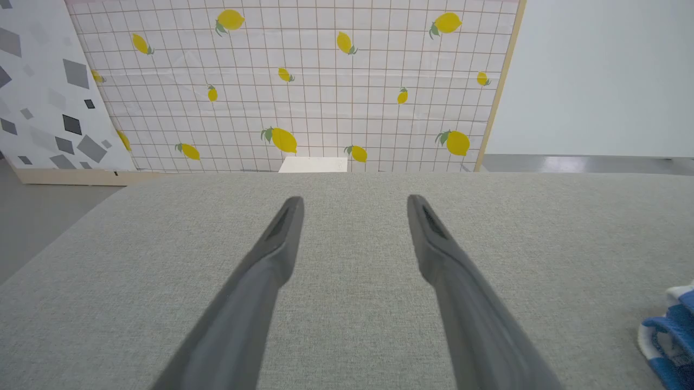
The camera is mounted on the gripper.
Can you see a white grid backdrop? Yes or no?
Yes
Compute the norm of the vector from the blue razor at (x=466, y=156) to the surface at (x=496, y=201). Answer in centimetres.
Not visible
